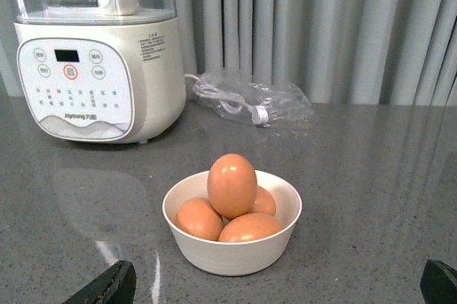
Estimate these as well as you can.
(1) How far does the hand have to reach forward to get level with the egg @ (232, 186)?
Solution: 175 millimeters
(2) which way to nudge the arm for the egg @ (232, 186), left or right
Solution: Left
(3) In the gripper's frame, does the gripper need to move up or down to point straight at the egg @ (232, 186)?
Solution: Down
